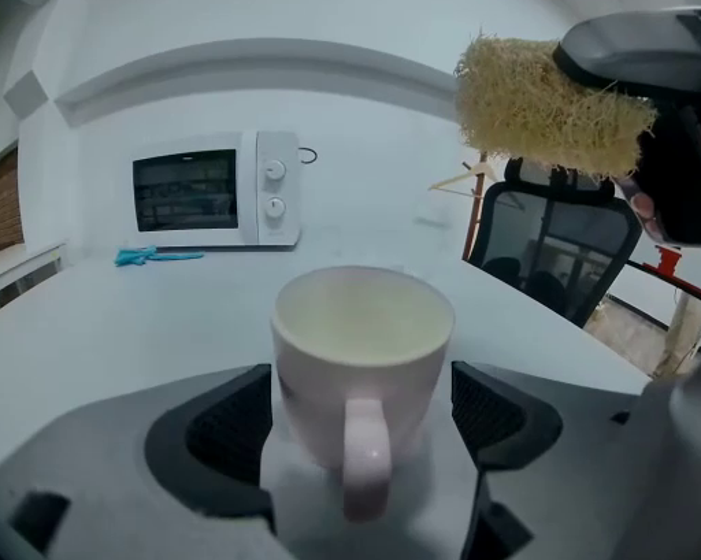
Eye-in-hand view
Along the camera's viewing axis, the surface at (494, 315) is 24.9 centimeters out.
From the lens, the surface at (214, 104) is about 60.9 centimeters away.
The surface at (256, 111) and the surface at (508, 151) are 97.7 centimeters apart.
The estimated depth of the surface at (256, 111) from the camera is 65.9 centimeters.
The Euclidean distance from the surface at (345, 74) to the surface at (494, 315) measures 103.1 centimeters.
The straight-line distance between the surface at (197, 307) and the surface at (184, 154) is 34.4 centimeters.
